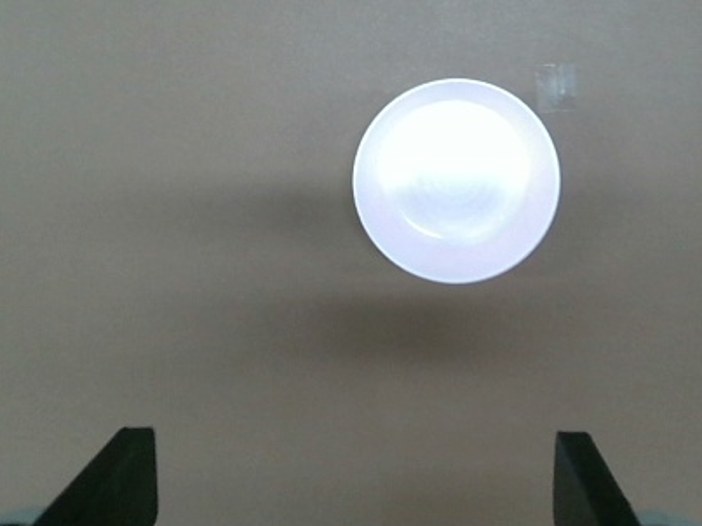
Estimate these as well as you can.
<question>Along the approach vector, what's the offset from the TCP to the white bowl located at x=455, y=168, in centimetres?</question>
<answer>27.3 cm</answer>
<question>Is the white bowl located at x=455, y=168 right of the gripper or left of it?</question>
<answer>Right</answer>
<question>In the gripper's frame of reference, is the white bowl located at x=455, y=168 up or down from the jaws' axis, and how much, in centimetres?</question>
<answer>Up by 5.2 cm</answer>
